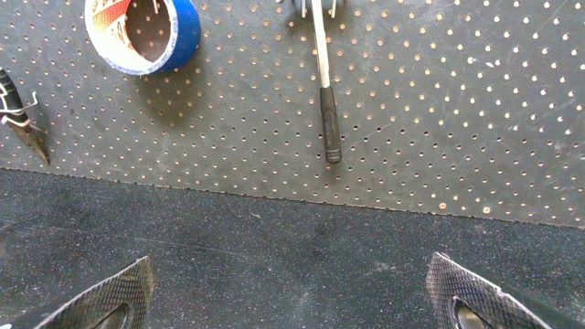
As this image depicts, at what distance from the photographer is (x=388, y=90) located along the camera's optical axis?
0.310 meters

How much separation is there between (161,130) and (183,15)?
14.7 centimetres

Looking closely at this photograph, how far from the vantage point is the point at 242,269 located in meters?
0.291

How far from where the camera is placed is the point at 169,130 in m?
0.371

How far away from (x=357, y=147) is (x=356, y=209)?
3.19 inches

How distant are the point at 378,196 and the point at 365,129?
0.290 ft

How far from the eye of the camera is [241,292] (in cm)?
26.8

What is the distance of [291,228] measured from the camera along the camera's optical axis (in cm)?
34.1

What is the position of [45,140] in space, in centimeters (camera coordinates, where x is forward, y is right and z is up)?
(40.6, -33.6, 3.7)

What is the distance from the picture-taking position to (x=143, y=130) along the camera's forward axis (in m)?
0.377

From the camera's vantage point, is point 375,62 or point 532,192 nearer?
point 375,62

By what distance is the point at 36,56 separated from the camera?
353mm

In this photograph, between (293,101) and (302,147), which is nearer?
(293,101)

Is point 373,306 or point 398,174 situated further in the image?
point 398,174

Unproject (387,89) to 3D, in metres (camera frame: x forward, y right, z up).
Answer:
(0.310, 0.100, 0.081)

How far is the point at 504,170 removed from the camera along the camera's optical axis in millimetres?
329

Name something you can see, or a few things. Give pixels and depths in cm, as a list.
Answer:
- hammer [325,84]: 30.6 cm
- tape roll [143,33]: 31.9 cm

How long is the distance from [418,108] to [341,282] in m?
0.194
